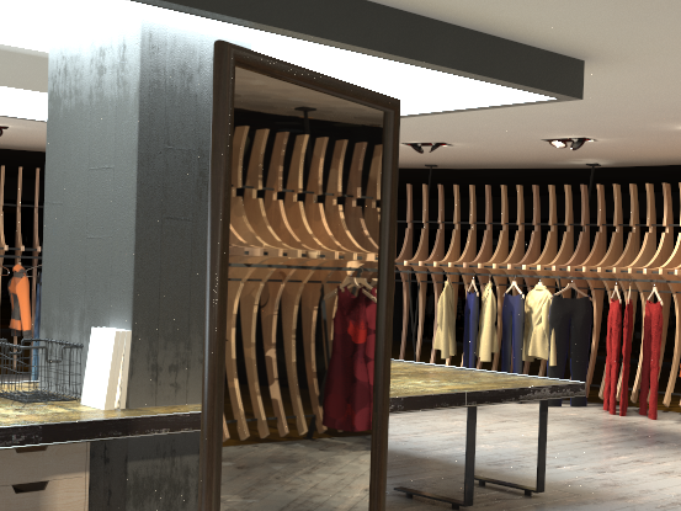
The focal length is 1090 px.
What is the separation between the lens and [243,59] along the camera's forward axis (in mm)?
2363

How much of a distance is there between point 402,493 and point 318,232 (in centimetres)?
459

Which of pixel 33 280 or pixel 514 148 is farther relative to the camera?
pixel 33 280

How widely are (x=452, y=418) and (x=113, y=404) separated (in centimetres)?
611

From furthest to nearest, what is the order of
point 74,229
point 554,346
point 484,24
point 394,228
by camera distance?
point 554,346
point 484,24
point 74,229
point 394,228

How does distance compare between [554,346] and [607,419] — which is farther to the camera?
[554,346]

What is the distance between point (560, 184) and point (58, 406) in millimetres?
13123

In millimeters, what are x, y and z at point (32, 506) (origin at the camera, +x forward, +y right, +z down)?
(4849, -1356, 1109)

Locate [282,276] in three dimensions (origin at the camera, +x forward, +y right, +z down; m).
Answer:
(2.55, -0.13, 0.05)

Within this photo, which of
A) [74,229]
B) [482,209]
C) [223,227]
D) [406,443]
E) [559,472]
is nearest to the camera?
[223,227]

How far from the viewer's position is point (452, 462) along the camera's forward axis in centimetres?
815

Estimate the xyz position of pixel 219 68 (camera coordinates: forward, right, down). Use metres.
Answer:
(2.32, -0.25, -0.39)

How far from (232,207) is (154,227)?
9.37ft

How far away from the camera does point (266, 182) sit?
8.14 feet

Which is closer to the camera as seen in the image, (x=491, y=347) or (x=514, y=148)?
(x=514, y=148)

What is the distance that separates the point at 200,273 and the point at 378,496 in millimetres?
2584

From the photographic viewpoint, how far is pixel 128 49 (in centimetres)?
518

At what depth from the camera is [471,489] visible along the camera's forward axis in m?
6.47

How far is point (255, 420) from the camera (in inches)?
97.1

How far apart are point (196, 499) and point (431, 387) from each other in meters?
1.72

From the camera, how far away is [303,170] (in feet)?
8.56

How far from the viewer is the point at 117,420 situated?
4.70 m

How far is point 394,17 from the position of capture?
5.66 meters
